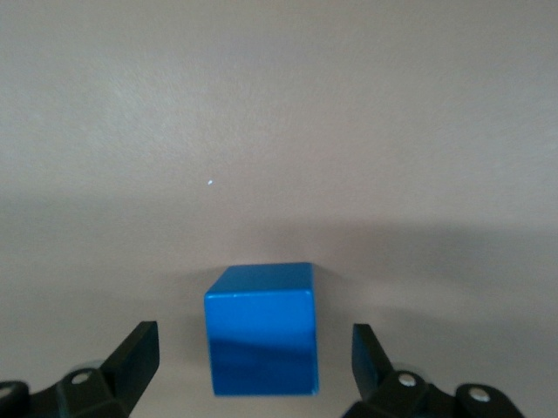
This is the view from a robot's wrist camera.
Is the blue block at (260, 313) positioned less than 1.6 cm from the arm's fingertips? No.
